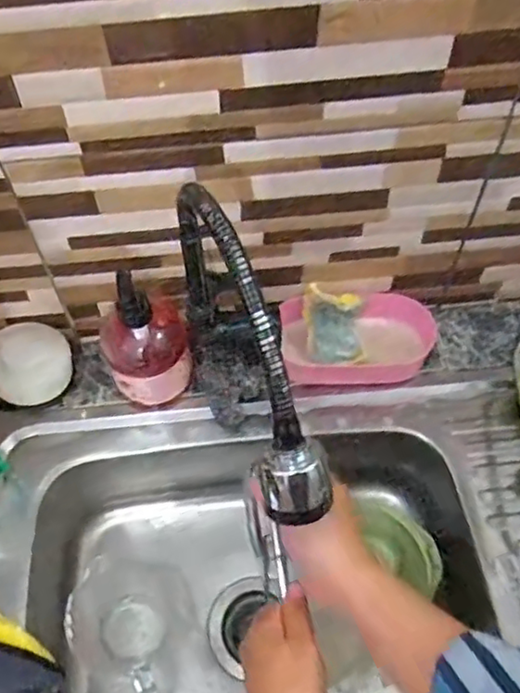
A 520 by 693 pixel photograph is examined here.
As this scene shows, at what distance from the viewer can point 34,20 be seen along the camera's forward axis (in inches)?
16.82

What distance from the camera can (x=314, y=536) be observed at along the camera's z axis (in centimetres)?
43.7

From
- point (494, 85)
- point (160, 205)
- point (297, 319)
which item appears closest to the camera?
point (494, 85)

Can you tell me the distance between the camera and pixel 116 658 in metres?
0.641

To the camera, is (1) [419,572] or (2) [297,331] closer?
(1) [419,572]

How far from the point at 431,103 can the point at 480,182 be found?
0.100m

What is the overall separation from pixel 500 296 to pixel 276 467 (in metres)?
0.421

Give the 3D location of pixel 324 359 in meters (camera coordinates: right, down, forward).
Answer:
(0.068, 0.015, 0.679)

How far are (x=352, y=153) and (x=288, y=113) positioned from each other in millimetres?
72

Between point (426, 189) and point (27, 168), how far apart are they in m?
0.337

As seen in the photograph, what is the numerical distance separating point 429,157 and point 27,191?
0.334 metres

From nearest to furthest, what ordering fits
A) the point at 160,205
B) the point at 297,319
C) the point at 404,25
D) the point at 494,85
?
the point at 404,25 < the point at 494,85 < the point at 160,205 < the point at 297,319

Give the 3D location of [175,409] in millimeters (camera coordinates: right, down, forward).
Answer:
(-92, 68, 684)

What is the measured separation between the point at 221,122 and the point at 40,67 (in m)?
0.132

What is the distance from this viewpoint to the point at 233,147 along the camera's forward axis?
1.696ft

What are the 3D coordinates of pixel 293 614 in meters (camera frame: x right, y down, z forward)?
(0.025, 0.201, 0.465)

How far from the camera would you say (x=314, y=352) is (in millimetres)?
679

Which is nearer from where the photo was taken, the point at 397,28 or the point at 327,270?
the point at 397,28

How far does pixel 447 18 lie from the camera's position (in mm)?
451

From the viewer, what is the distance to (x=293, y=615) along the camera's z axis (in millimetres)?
464

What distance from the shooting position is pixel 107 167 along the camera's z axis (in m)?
0.521

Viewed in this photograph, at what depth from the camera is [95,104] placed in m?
0.473

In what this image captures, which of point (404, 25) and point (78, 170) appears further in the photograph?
point (78, 170)
